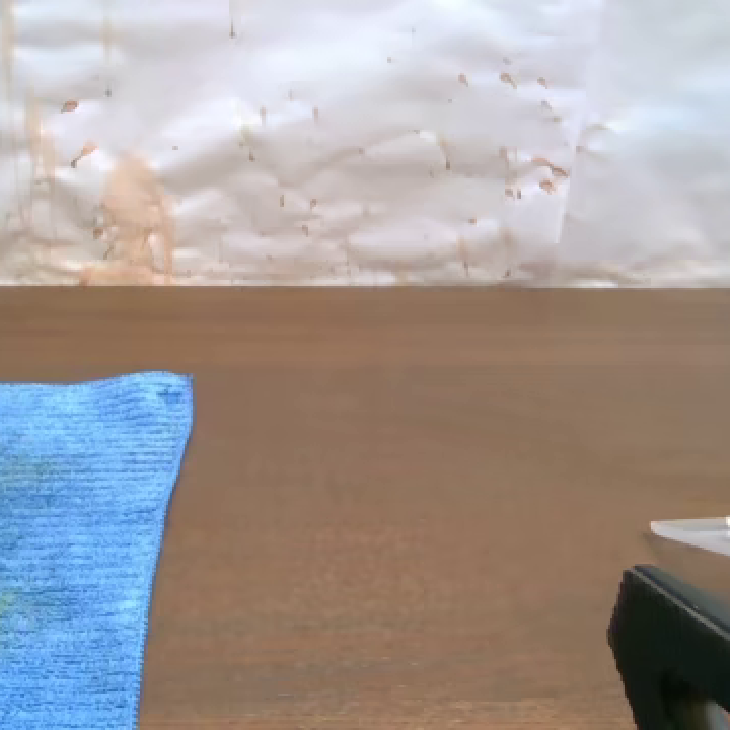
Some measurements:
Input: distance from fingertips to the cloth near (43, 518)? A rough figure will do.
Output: 29 centimetres.
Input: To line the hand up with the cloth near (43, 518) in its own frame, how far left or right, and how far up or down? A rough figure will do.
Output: Left 14 centimetres, down 16 centimetres.
